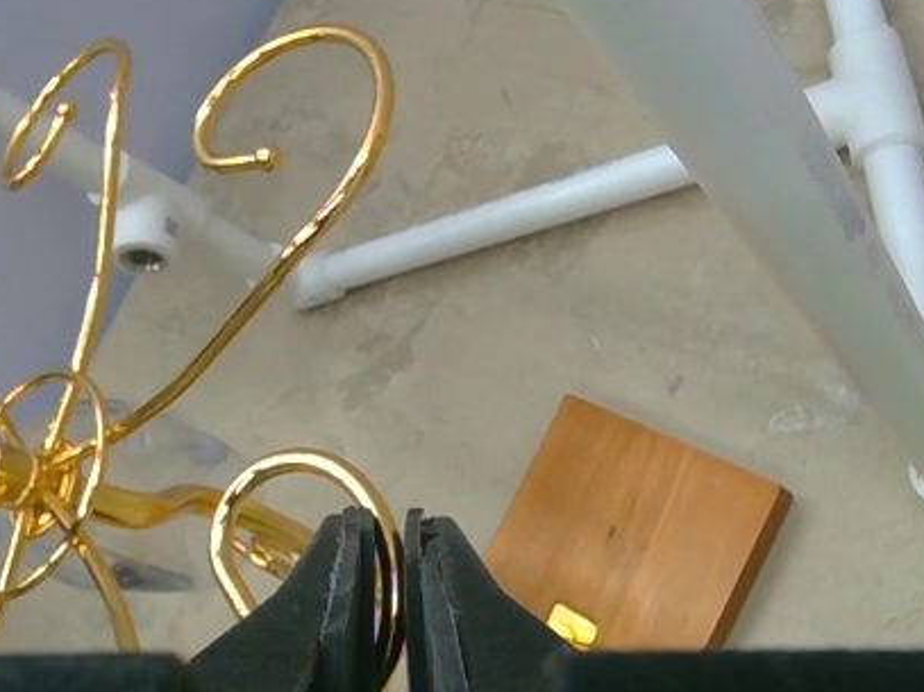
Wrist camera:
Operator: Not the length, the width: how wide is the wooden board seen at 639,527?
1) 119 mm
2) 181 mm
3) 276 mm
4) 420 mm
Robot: 1
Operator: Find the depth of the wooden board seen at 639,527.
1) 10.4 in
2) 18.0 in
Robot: 2
